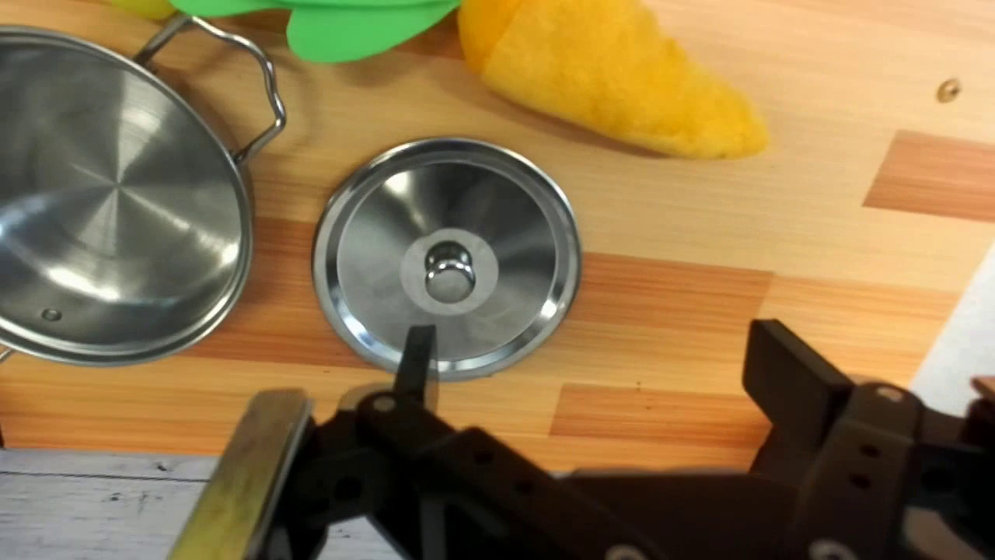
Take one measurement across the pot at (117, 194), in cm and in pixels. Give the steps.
Physical size: about 9.4 cm
Opposite edges: (143, 47), (143, 361)
Size in the image = 361 - 47 = 314 px
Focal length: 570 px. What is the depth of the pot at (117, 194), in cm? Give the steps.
Depth = focal length * physical size / size in the image = 570 * 9.4 / 314 = 17.1 cm
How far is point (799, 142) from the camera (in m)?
0.204
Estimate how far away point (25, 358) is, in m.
0.213
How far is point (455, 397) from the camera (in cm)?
24.2
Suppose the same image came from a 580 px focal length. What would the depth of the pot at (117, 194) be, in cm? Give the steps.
Depth = focal length * physical size / size in the image = 580 * 9.4 / 314 = 17.4 cm
